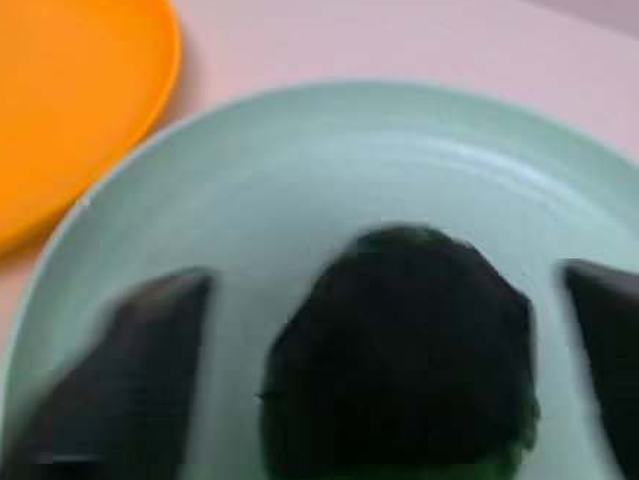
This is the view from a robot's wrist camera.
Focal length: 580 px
Is the gap between the camera and the surface at [535, 185] smaller than 4 inches? Yes or no?
No.
What's nearer the camera in this picture, the surface at [9, 197] or the surface at [277, 405]?
The surface at [277, 405].
What's the distance from my viewpoint to the surface at [456, 197], in inches?
Roughly 7.3 inches.
Report the depth value at the surface at [592, 385]. [inches]
Roughly 3.8 inches.
What's the depth to the surface at [191, 82], in inches?
Roughly 8.3 inches.
For this image, determine the depth of the surface at [614, 244]. [inches]
Roughly 7.0 inches.
